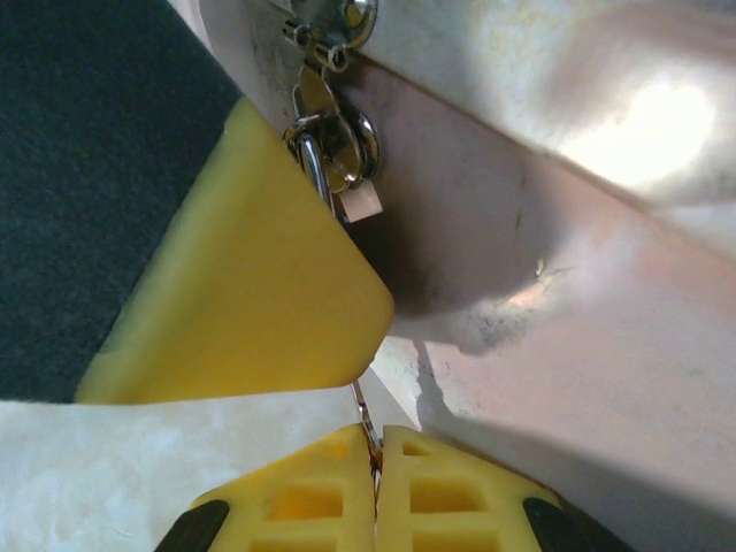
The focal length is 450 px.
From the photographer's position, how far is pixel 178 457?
0.562 ft

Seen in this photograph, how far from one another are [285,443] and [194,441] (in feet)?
0.123

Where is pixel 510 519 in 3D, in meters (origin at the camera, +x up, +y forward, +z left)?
(-0.032, 0.059, -0.019)

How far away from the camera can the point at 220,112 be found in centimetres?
4.7

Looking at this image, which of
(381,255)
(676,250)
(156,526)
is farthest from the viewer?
(156,526)

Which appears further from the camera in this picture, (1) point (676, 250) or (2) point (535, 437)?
(2) point (535, 437)

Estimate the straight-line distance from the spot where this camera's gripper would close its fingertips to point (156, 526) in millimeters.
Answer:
112

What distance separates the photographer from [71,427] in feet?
0.616

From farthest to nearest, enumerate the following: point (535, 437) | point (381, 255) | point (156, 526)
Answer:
point (156, 526), point (381, 255), point (535, 437)

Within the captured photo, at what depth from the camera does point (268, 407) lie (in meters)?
0.176

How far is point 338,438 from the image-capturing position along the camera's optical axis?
8.4cm

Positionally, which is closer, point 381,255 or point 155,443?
point 381,255

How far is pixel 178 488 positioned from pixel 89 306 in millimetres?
147

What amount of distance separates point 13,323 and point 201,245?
0.019 metres

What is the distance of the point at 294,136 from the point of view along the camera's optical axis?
0.259 ft

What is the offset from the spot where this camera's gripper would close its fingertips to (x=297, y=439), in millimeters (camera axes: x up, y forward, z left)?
(-23, 73, 27)

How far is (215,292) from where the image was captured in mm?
49

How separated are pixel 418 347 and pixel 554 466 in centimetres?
3.2

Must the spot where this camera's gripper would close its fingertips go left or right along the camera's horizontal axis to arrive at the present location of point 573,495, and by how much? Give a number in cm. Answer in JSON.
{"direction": "right", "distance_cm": 3.0}

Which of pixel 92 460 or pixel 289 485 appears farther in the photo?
pixel 92 460

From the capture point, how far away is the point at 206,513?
6.1cm

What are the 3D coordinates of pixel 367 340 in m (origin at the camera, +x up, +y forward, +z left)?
(-0.009, 0.071, 0.000)

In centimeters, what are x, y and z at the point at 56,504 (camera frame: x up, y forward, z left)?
(-8.5, 17.0, 11.8)

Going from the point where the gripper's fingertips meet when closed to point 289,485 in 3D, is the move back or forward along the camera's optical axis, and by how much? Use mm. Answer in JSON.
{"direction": "back", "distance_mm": 23}

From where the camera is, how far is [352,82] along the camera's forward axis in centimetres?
7.4

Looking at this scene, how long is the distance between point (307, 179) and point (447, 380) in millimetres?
47

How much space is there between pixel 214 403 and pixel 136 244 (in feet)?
0.495
